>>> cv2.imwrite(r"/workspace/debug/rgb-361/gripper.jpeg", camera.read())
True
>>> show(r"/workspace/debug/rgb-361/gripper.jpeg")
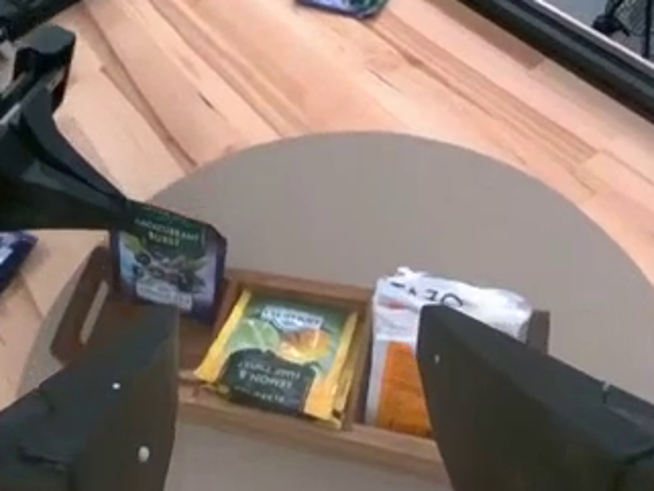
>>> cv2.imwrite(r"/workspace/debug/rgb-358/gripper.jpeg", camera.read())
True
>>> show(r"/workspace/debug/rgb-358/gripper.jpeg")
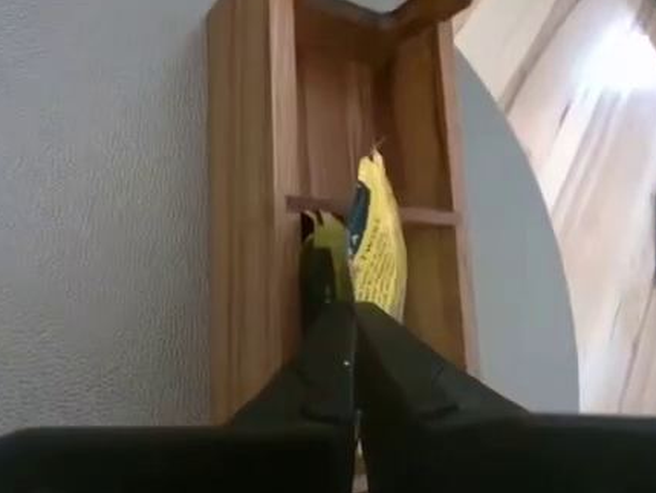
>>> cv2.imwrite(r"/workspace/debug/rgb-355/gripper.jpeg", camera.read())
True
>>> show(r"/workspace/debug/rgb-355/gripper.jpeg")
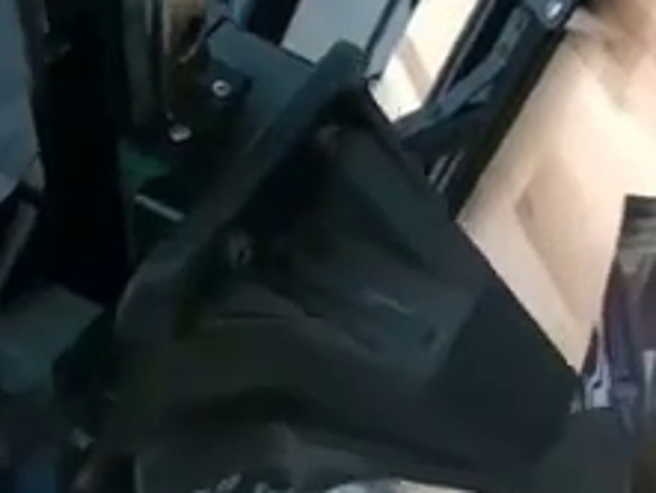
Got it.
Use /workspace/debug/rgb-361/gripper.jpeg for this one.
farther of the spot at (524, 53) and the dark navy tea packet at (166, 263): the spot at (524, 53)
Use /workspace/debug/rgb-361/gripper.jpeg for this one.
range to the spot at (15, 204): 12.2 in
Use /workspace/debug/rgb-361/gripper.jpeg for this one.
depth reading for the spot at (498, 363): 3.4 in
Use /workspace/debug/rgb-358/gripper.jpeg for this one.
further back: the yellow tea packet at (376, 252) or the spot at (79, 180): the spot at (79, 180)
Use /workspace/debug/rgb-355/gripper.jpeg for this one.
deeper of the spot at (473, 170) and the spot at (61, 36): the spot at (473, 170)
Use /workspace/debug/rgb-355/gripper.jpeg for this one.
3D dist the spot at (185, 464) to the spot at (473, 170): 17.6 in
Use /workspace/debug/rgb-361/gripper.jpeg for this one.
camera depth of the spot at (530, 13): 19.2 in
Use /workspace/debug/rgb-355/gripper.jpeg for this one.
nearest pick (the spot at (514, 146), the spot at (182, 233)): the spot at (182, 233)
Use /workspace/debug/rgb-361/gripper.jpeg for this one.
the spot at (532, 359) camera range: 3.4 in
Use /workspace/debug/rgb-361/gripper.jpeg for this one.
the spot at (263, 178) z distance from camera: 17.9 in
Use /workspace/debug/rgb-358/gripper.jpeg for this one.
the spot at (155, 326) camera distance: 6.1 in
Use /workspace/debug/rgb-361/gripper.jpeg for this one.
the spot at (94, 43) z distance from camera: 22.1 in
